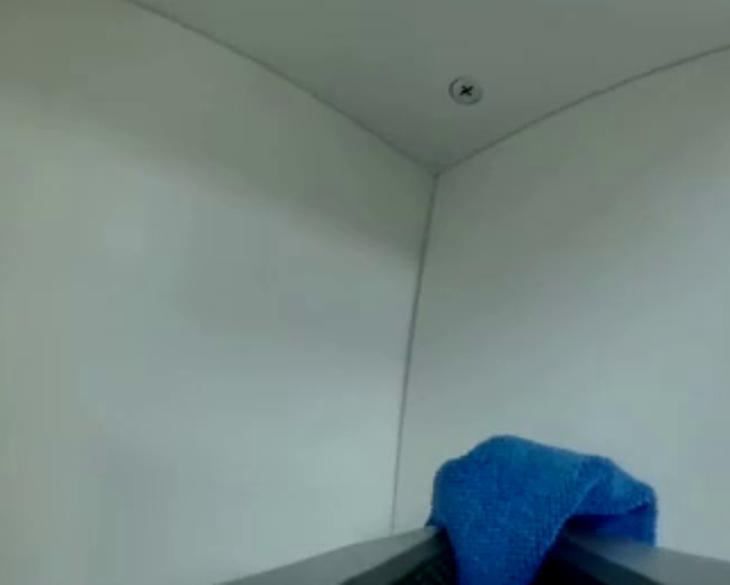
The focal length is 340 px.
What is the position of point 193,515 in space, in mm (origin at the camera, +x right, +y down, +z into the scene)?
(-71, 79, 115)

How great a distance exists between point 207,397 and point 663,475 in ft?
0.515

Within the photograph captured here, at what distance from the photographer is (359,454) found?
0.507ft

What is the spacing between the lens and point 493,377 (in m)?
0.126

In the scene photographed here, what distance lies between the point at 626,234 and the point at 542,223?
0.038 m

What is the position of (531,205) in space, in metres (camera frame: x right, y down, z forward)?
(0.070, -0.041, 0.138)

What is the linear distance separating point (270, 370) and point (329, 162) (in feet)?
0.335

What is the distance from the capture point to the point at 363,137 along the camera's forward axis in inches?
7.37

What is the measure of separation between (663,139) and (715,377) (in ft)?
0.294

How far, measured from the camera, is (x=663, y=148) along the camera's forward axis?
91 mm

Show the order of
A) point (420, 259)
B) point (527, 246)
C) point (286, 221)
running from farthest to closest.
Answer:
1. point (420, 259)
2. point (286, 221)
3. point (527, 246)

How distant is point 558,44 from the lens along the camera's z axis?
4.43 inches

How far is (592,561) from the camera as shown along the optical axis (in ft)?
0.175

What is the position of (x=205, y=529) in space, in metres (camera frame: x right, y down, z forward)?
(-0.068, 0.086, 0.116)

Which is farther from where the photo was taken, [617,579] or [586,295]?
[586,295]

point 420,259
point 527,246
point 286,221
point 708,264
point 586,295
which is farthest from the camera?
point 420,259

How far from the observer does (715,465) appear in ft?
0.162

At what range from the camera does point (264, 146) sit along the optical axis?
0.159 m

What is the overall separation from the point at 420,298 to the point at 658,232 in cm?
12.0

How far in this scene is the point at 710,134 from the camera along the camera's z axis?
0.076 metres

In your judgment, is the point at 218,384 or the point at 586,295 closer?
the point at 586,295

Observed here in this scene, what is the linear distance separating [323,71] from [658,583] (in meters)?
0.218

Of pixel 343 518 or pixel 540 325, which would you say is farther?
pixel 343 518
